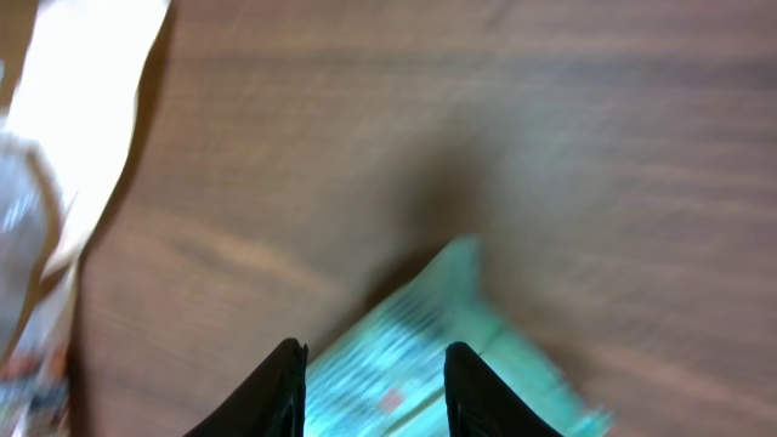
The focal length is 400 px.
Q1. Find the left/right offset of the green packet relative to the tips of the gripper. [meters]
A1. Left 0.003 m.

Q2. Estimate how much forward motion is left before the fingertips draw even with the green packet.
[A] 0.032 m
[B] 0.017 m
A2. A

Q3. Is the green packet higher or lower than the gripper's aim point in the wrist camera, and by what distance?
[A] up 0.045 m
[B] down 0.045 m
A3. B

